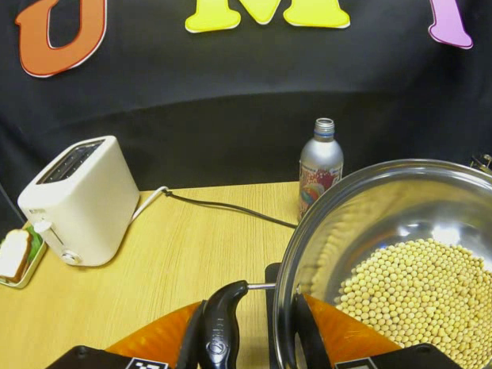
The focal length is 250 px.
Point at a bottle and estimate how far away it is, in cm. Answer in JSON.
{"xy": [320, 171], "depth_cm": 31.7}
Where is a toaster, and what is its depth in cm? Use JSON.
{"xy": [77, 201], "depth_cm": 27.7}
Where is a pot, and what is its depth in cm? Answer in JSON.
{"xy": [408, 199], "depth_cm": 23.1}
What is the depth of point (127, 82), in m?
0.454
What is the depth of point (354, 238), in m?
0.223
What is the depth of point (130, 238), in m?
0.390
